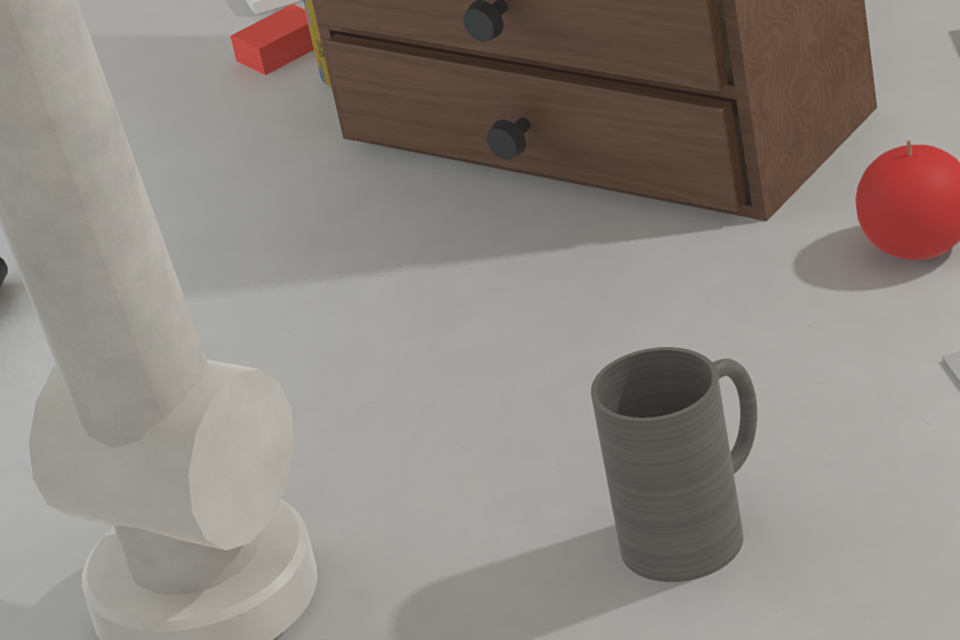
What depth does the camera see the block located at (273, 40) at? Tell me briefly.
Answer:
About 2.32 m from the camera.
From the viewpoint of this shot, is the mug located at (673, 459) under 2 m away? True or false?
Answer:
true
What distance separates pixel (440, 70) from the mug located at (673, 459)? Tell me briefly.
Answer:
Best guess: 0.51 m.
